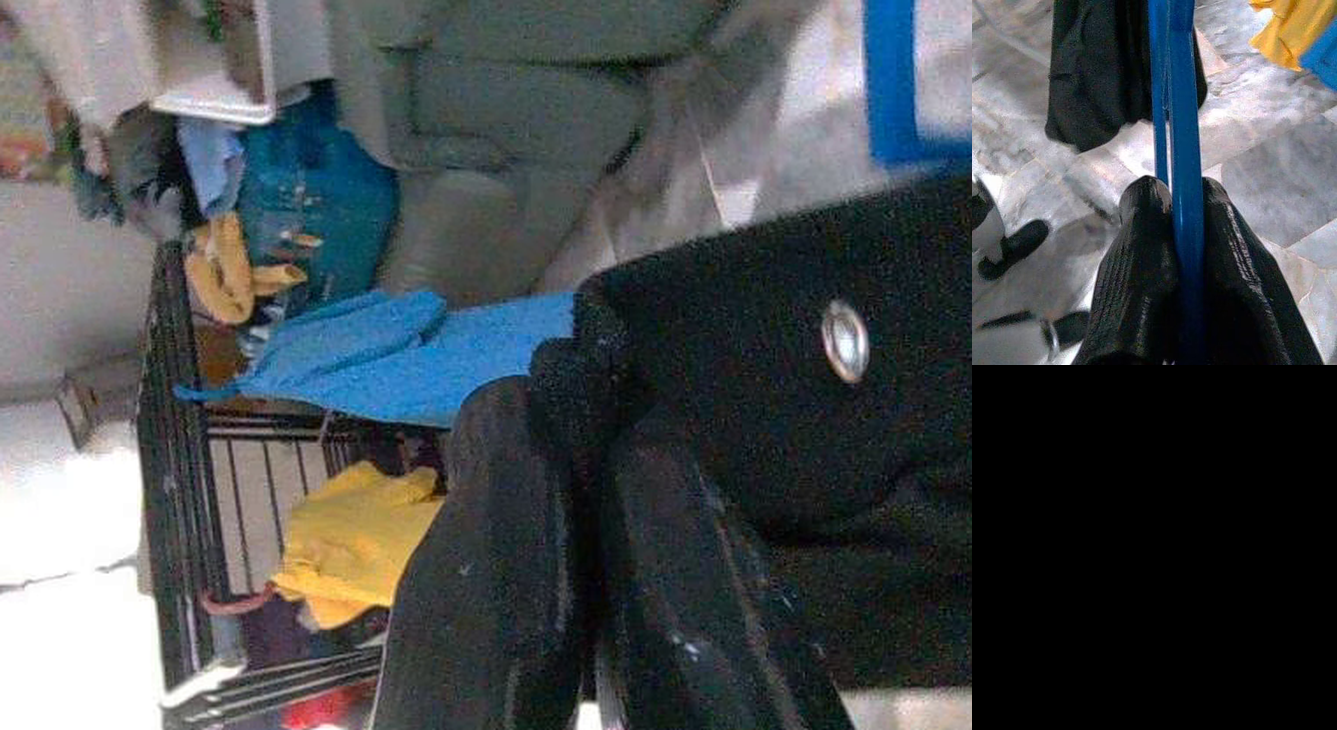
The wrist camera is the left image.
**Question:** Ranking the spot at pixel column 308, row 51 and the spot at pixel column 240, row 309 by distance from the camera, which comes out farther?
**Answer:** spot at pixel column 240, row 309

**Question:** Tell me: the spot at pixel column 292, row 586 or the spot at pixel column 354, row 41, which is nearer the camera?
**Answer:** spot at pixel column 292, row 586

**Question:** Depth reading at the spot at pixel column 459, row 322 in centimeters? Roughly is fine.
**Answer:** 87

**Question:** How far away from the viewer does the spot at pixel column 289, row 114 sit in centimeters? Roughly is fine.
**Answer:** 113

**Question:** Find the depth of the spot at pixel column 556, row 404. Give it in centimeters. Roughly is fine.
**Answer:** 8

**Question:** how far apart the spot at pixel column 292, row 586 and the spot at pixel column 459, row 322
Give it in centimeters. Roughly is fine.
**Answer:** 35

